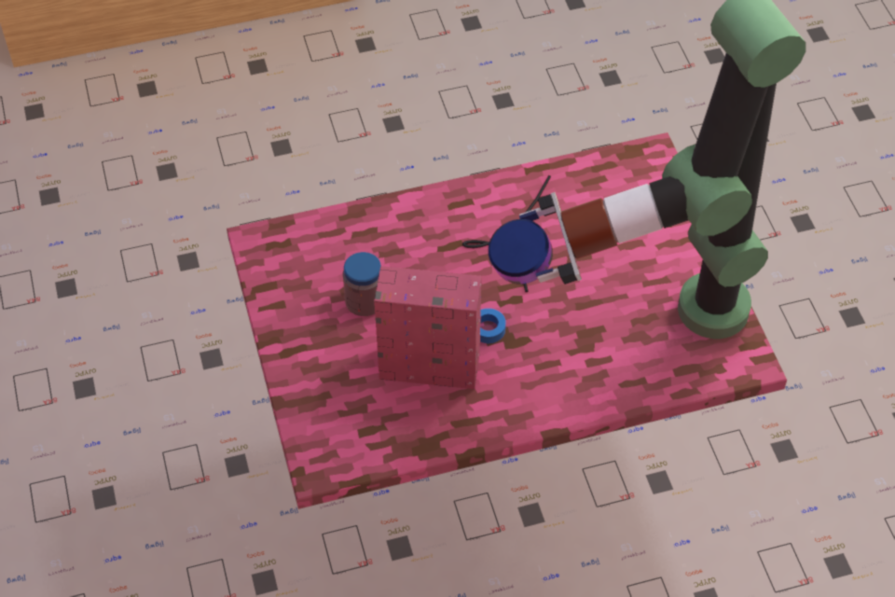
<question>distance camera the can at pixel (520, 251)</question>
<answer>Roughly 2.22 m from the viewpoint.</answer>
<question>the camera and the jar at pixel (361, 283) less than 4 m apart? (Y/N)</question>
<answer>Y</answer>
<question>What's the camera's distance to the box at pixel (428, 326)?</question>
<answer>About 2.40 m from the camera.</answer>
